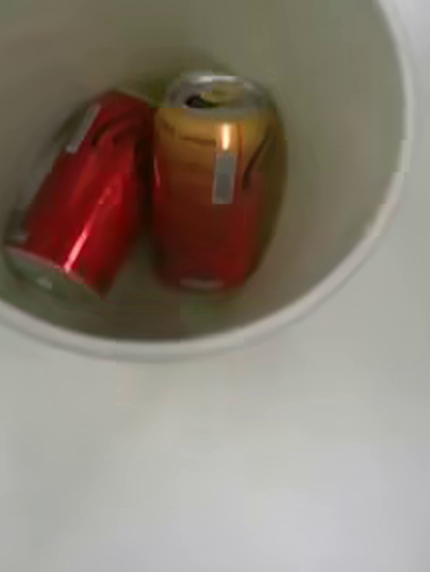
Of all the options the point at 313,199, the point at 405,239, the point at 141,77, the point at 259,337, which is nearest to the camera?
the point at 259,337

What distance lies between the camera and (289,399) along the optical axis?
525 mm

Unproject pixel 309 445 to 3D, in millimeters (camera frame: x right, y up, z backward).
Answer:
(61, -103, -520)

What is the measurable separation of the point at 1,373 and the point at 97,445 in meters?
0.077

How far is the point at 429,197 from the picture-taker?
1.866ft

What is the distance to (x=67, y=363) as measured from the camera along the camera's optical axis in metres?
0.511

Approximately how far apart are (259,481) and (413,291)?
0.554 feet

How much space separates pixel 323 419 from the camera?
1.722 feet

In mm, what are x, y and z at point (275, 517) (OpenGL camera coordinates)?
(38, -146, -508)

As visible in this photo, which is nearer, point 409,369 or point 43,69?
point 43,69

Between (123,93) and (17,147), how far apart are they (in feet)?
0.252

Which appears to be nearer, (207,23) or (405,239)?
(207,23)

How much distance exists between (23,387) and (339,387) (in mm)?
207

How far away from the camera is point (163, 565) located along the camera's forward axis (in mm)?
493

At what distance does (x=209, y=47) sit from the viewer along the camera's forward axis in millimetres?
433

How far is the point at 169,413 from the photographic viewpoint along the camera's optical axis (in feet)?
1.682

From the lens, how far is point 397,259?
0.555 meters
